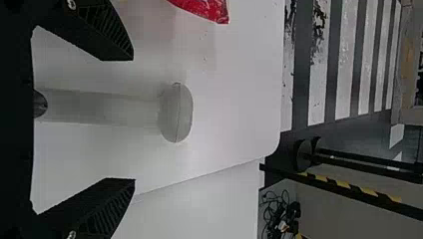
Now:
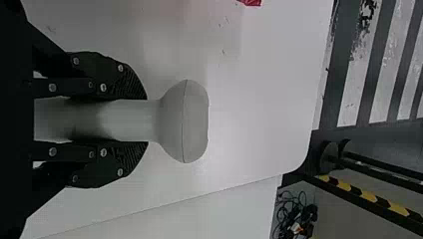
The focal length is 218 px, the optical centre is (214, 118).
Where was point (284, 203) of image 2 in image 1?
[269, 203]
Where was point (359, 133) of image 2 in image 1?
[328, 130]
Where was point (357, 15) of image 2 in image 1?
[311, 25]
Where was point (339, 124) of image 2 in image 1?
[310, 124]
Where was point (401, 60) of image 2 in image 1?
[354, 61]
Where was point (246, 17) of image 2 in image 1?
[219, 33]
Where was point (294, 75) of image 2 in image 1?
[260, 75]
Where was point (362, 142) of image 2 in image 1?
[332, 138]
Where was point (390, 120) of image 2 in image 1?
[353, 116]
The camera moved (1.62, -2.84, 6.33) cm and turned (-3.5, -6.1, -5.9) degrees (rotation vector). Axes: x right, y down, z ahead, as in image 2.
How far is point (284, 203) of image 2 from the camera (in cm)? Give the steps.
Same point in image 1: (269, 203)
Lens distortion: small
Corrected for the turn = (269, 203) rotated by (3.5, 6.1, 5.9) degrees = (284, 197)
Disparity in y = 197 - 203 = -6 px, too small to triangulate
Depth by eye: about 178.0 cm
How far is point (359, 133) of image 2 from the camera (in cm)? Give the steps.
Same point in image 1: (328, 130)
Lens distortion: small
Corrected for the turn = (328, 130) rotated by (3.5, 6.1, 5.9) degrees = (358, 131)
Disparity in y = 131 - 133 = -2 px, too small to triangulate
Depth by eye: about 239.3 cm
